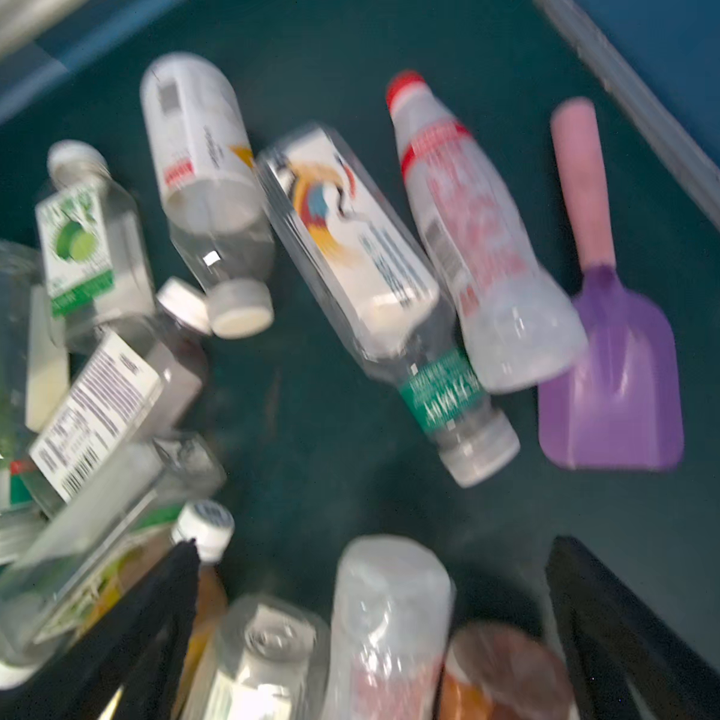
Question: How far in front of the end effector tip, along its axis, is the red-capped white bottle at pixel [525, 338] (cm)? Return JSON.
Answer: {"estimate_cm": 10.3}

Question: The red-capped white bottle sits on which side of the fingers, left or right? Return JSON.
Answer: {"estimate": "right"}

